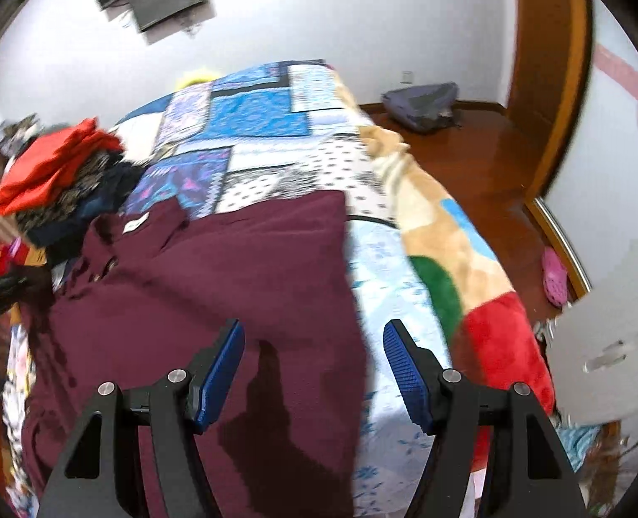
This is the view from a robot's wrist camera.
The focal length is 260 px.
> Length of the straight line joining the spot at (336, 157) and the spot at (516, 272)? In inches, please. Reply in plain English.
I'd say 35.3in.
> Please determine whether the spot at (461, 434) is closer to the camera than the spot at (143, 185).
yes
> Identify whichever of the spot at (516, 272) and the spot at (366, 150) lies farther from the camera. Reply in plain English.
I think the spot at (516, 272).
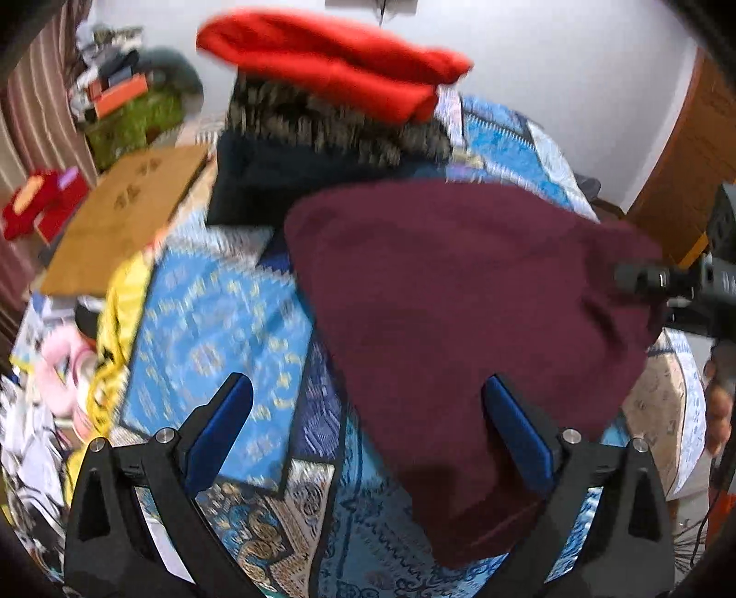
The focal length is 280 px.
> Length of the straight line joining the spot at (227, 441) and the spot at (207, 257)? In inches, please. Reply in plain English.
I'd say 9.0in.
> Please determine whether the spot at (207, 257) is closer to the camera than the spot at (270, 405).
no
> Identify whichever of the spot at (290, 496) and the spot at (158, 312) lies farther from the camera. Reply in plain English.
I think the spot at (158, 312).
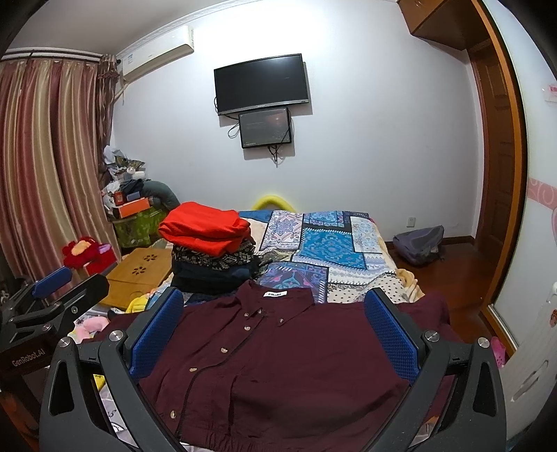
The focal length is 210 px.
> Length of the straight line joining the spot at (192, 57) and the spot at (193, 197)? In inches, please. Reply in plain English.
I'd say 53.5in.
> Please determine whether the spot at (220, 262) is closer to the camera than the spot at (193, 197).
yes
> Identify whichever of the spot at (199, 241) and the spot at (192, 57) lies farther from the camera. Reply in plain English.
I think the spot at (192, 57).
